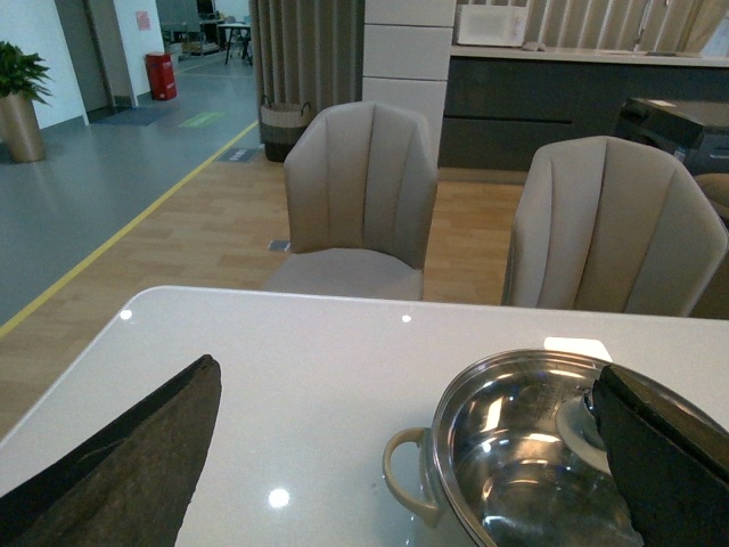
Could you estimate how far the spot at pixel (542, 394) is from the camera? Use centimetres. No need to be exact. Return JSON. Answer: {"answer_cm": 43}
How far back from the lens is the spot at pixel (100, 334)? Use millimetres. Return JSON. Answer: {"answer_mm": 681}
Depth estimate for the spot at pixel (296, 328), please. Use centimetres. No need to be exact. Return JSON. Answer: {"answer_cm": 71}
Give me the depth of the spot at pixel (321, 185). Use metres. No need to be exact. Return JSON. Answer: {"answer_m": 1.47}
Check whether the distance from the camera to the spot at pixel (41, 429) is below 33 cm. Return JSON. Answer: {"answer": false}
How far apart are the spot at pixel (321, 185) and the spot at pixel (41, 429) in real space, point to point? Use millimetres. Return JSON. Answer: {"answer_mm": 1091}
